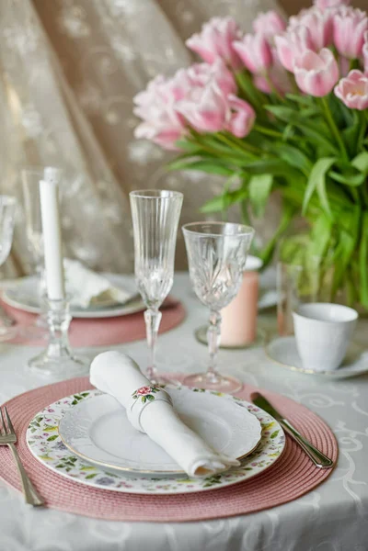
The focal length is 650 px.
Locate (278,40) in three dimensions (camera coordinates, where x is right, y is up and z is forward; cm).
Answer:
(15, 38, 104)

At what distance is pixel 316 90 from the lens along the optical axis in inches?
40.8

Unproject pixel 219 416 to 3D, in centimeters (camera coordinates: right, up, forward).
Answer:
(4, -17, 77)

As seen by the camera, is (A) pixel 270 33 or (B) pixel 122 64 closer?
(A) pixel 270 33

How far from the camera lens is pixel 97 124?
67.3 inches

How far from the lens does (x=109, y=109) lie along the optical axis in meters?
1.71

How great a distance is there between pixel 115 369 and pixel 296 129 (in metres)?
0.65

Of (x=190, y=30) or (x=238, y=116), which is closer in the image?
(x=238, y=116)

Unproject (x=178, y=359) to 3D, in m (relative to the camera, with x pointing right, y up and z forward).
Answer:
(-0.01, -0.14, 1.09)

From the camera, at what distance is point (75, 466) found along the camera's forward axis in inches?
26.1

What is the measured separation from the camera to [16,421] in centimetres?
80

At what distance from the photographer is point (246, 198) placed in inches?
54.4

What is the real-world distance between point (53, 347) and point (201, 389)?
30 centimetres

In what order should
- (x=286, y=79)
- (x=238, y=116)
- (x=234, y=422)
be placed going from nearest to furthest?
(x=234, y=422)
(x=238, y=116)
(x=286, y=79)

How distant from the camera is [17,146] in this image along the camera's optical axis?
1634 millimetres

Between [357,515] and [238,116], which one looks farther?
[238,116]

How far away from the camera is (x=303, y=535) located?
2.14ft

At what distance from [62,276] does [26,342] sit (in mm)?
177

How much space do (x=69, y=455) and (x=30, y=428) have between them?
7 centimetres

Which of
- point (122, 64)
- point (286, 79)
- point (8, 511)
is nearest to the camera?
point (8, 511)

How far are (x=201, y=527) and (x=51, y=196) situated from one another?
0.56 metres

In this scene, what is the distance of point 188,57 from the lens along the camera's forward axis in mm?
1684

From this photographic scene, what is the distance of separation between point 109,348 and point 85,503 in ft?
1.63
